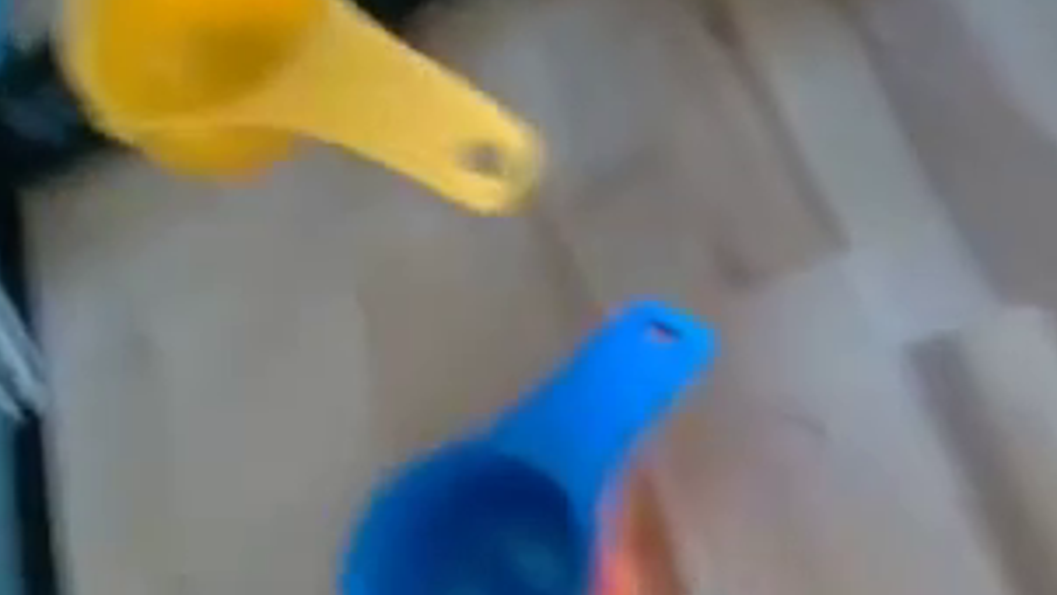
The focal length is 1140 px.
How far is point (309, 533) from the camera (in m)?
0.41
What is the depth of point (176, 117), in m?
0.30
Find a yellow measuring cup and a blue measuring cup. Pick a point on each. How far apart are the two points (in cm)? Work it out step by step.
Yellow measuring cup: at (225, 57), depth ≈ 32.3 cm
Blue measuring cup: at (484, 523), depth ≈ 34.5 cm
Gap across the image ≈ 15.4 cm
Depth gap = 34.5 - 32.3 = 2.2 cm
Straight-line distance = √(gap across the image² + depth gap²) = √(15.4² + 2.2²) = 15.6 cm
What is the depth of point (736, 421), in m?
0.38
